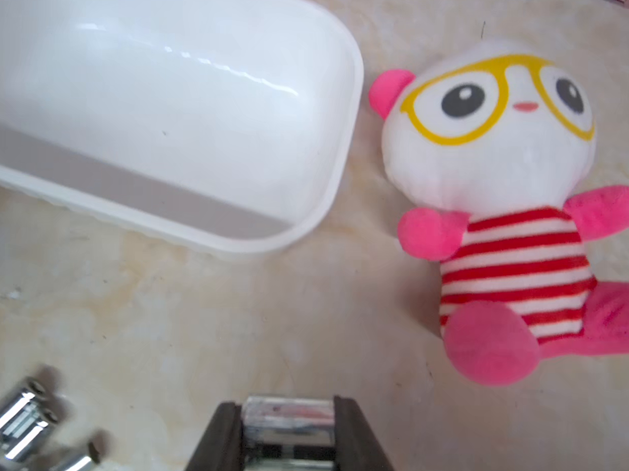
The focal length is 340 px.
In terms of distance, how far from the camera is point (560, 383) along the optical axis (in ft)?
0.800

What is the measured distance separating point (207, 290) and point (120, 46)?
19.3cm

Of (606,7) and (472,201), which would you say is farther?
(606,7)

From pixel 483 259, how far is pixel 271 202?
0.132m

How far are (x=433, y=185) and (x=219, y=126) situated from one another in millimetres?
154

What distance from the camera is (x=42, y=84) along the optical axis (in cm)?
23.0

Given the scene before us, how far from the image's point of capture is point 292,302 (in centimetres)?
22.2

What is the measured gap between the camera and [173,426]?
18.5cm

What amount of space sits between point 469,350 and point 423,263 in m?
0.085

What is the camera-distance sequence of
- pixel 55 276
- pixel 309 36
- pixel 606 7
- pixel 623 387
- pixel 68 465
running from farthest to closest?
pixel 606 7 → pixel 623 387 → pixel 309 36 → pixel 55 276 → pixel 68 465

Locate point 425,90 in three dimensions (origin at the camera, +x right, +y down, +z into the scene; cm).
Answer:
(6.6, -8.3, 21.6)

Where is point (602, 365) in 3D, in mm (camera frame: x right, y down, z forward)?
(196, 83, 255)

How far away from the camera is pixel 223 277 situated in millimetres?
217

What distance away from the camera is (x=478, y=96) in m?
0.200

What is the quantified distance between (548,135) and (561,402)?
0.163 meters

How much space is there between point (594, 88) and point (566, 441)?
0.299 meters

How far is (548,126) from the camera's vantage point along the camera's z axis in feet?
0.626

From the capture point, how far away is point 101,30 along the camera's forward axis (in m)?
0.248

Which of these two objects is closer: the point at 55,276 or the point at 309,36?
the point at 55,276

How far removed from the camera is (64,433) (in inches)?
6.78

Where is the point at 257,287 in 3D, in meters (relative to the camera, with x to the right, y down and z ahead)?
(-0.038, 0.032, 0.220)

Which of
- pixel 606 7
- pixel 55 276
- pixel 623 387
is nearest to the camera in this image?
pixel 55 276
